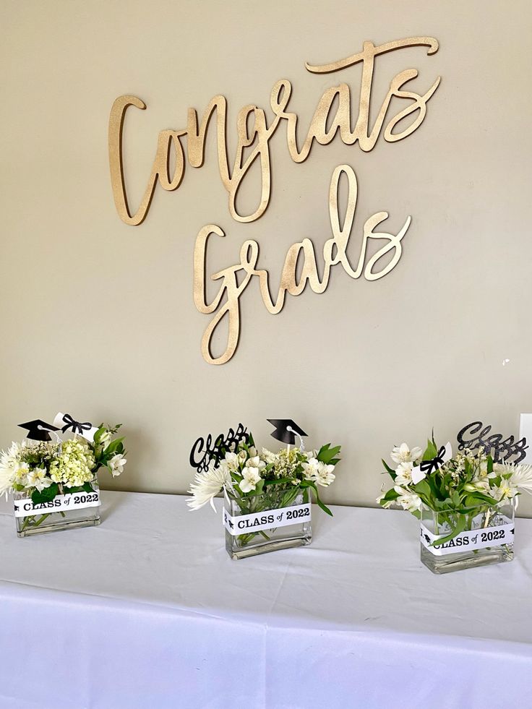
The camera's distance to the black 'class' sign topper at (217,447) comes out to 1.43 m.
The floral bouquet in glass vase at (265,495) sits 1.38 m from the camera.
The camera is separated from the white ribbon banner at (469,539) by 1.30 m.
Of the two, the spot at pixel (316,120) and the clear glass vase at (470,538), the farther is the spot at pixel (316,120).
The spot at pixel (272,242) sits 1.59 m from the camera.
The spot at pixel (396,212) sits 1.53 m from the camera.
